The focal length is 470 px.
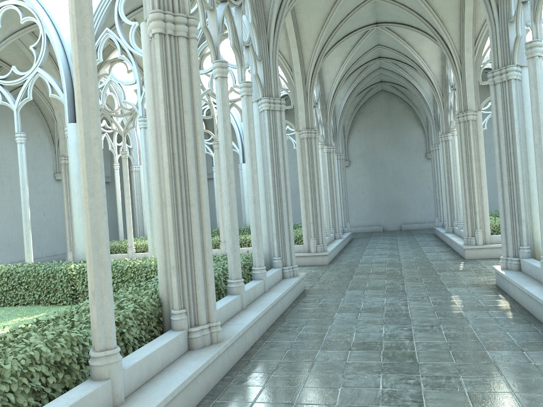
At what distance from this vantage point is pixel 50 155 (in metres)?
21.6

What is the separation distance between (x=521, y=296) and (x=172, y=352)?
221 inches

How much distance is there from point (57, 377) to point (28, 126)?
1937 cm

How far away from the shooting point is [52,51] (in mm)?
14983

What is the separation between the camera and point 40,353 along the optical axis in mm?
3652

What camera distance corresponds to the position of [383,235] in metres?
23.1

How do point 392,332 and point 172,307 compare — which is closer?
point 172,307

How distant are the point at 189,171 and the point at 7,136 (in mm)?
17251

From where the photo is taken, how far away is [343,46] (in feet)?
56.0

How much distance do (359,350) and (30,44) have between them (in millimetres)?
14046

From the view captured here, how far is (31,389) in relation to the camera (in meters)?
3.56

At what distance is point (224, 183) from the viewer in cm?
702

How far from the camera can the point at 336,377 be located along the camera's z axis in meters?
4.96

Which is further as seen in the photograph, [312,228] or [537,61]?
[312,228]

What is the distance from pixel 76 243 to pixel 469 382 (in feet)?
29.2

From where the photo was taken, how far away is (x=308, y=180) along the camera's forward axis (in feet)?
46.1

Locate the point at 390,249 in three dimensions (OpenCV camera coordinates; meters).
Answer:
(4.25, 1.64, 16.80)

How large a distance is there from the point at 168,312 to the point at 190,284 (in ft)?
1.54

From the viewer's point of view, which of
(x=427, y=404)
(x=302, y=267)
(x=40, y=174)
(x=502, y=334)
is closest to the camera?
(x=427, y=404)

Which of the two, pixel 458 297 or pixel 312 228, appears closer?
pixel 458 297

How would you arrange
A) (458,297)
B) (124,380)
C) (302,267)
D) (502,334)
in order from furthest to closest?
1. (302,267)
2. (458,297)
3. (502,334)
4. (124,380)

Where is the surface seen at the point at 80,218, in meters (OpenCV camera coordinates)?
(-4.34, 0.33, 10.71)

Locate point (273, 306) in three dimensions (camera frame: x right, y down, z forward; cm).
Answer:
(4, 165, 757)
